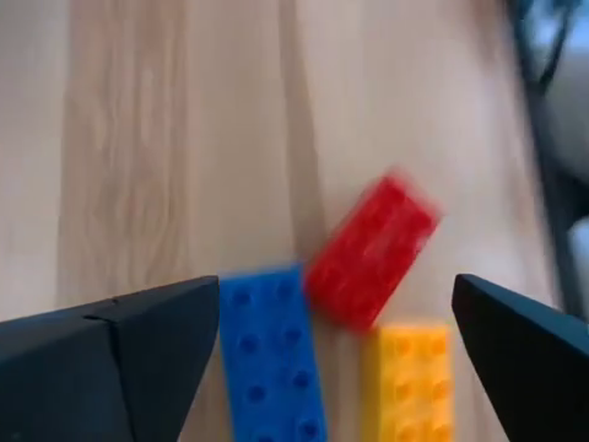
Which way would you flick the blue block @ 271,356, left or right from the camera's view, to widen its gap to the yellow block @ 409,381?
left
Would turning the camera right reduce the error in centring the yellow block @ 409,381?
yes
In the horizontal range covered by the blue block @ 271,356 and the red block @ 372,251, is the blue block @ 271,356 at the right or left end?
left
